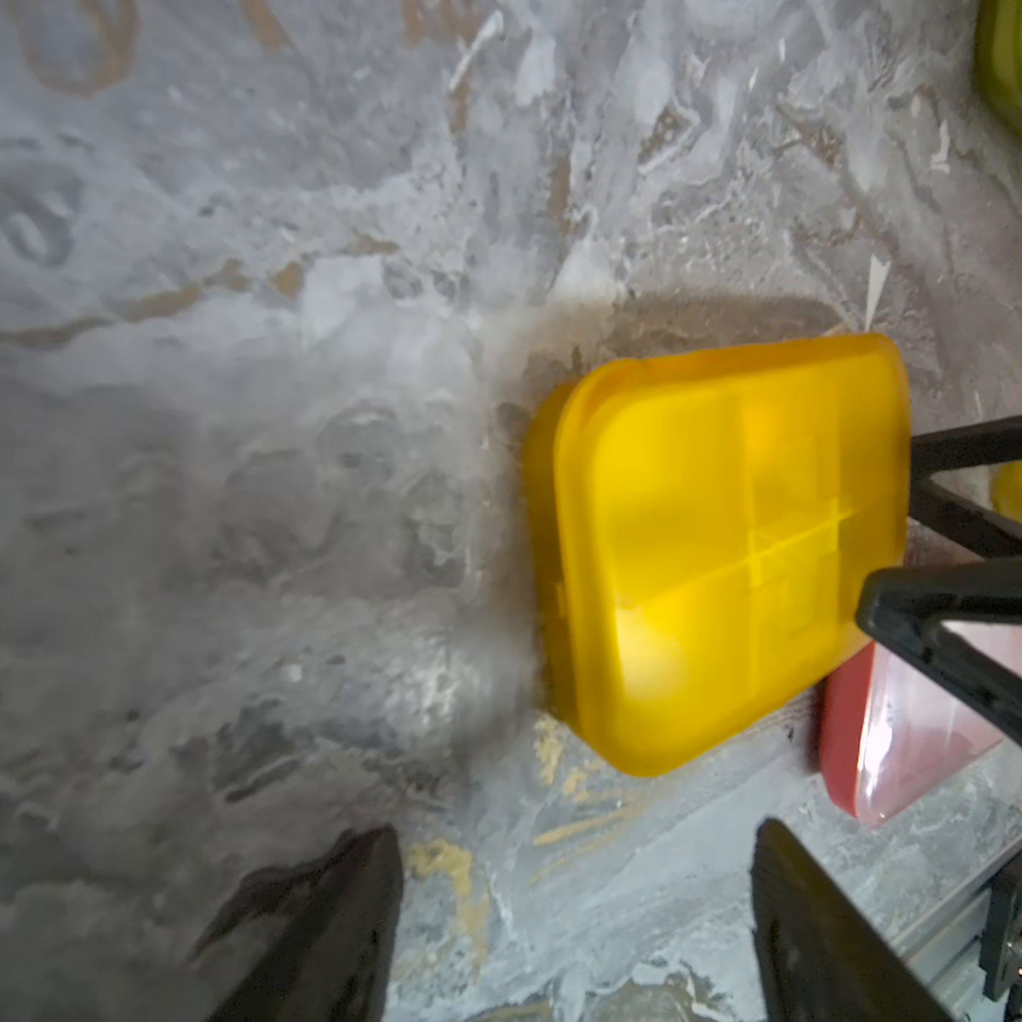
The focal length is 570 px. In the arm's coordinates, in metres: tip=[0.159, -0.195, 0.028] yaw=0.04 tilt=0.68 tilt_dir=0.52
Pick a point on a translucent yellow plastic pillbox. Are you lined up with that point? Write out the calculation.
Translucent yellow plastic pillbox: pixel (718, 547)
Going straight down, the gripper lands at: (522, 793)
Gap right in the picture ≈ 0.030 m
Gap up in the picture ≈ 0.045 m
Picture right, in the arm's axes = (cos(yaw), sin(yaw)) = (cos(0.04), sin(0.04)) = (0.999, 0.040)
Picture up, in the arm's axes = (-sin(yaw), cos(yaw)) = (-0.040, 0.999)
Move = gap right × picture right + gap up × picture up = 0.030 × (0.999, 0.040) + 0.045 × (-0.040, 0.999) = (0.028, 0.046) m
New position = tip + move = (0.159, -0.195) + (0.028, 0.046) = (0.187, -0.149) m
Distance to move = √(0.028² + 0.046²) = 0.054 m
Lined up (within 0.02 m)? 0.054 ≥ 0.02, so no
